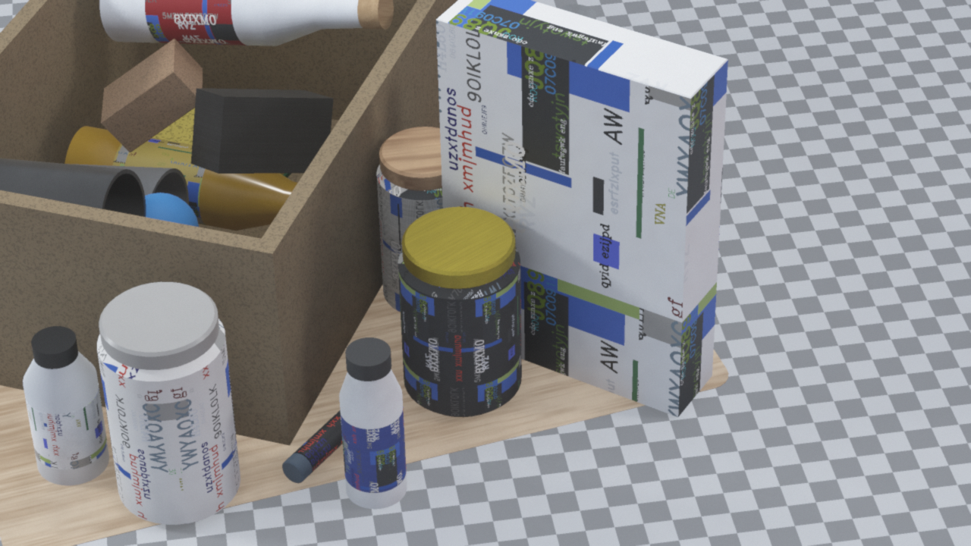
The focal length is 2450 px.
Compute the depth of the block at pixel (259, 130) in camera coordinates.
Answer:
1.84 metres
Taking 1 metre as the threshold, is the bottle at pixel (372, 426) beyond it from the camera? (Y/N)
Answer:
Y
How far from the camera would you say the jar at pixel (460, 312) is?
Answer:
1.68 metres
How far into the scene is the box at pixel (592, 186), counting from the camera?
Answer:
1.66 metres
please estimate depth for the point at (444, 287)
Answer:
1.67 metres
How far is the point at (731, 123) from where the picture was taken?
Answer:
2.03 metres
